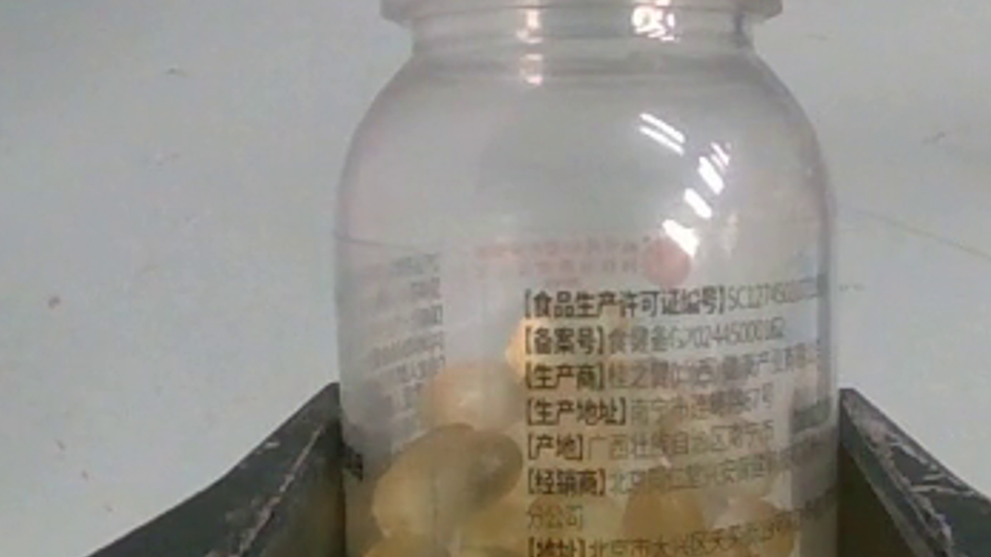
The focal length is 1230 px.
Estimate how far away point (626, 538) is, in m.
0.107
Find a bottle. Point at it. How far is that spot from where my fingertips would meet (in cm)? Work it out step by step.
Where the fingertips would meet: pixel (606, 419), depth ~ 14.9 cm
Bottle: pixel (586, 192), depth ~ 10.9 cm
Forward = object depth - fingertip depth = 10.9 - 14.9 = -4.0 cm
Right of the fingertips ~ -0.1 cm
Down from the fingertips ~ -2.5 cm
Total distance = sqrt(forward**2 + right**2 + down**2) = sqrt((-4.0)**2 + (-0.1)**2 + (-2.5)**2) = 4.7 cm
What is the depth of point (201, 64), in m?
0.502
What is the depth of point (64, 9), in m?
0.519
